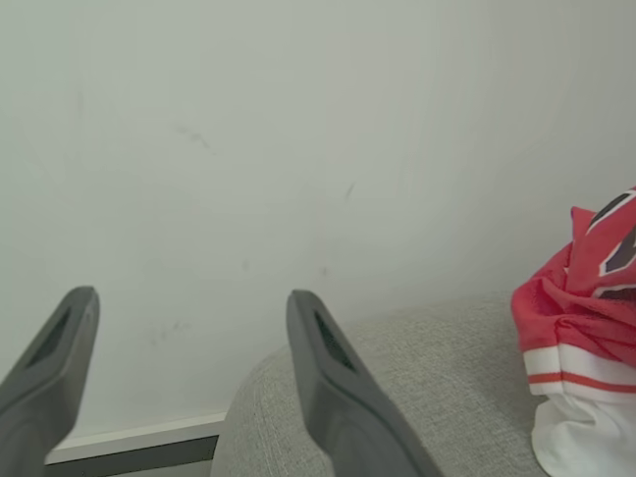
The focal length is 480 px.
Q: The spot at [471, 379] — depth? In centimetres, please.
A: Roughly 25.5 centimetres.
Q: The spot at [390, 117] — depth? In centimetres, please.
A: Roughly 52.7 centimetres.
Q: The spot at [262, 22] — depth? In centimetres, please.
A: Roughly 45.2 centimetres.
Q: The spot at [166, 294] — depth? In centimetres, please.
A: Roughly 51.5 centimetres.
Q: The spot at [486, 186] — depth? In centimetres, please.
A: Roughly 59.4 centimetres.
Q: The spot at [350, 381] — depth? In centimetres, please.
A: Roughly 8.4 centimetres.
